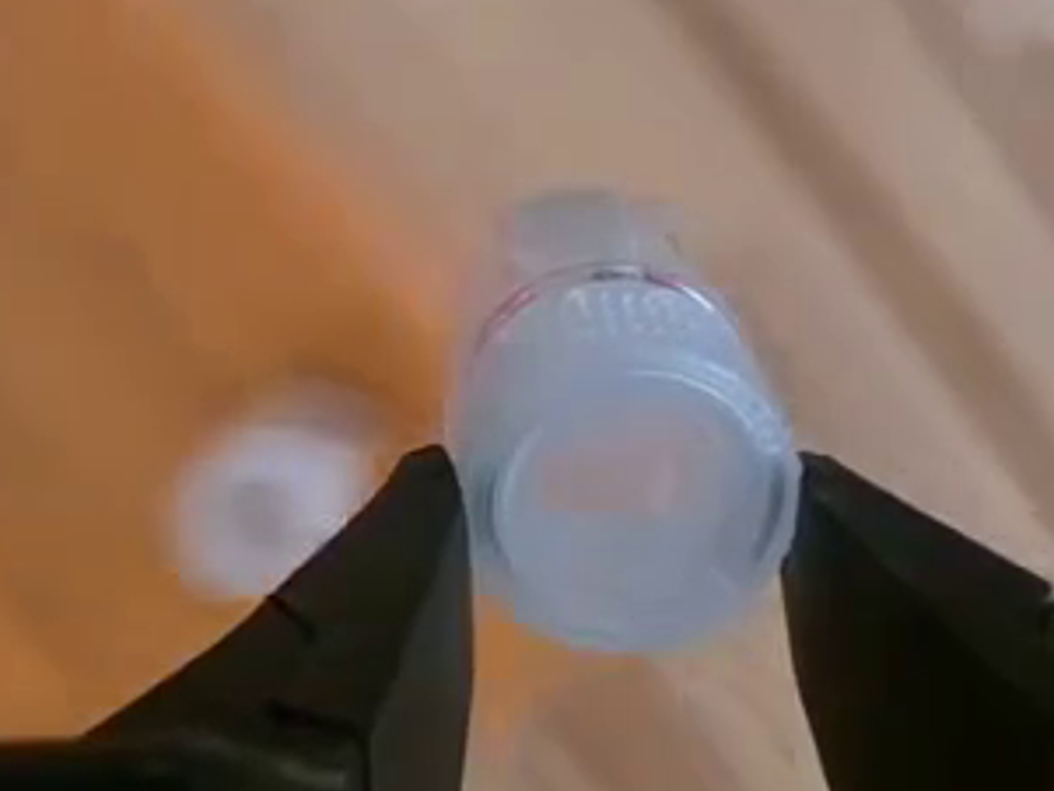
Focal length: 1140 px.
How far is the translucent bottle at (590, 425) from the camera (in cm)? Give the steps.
Physical size ≈ 2.8 cm
Edges: (455, 456), (766, 386)
Size in pixels = √((766 - 455)² + (456 - 386)²) = 319 px
Distance = focal length × physical size / size in pixels = 1140 × 2.8 / 319 = 10.0 cm
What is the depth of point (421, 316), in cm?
27.6
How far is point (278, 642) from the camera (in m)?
0.069
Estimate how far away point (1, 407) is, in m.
0.276
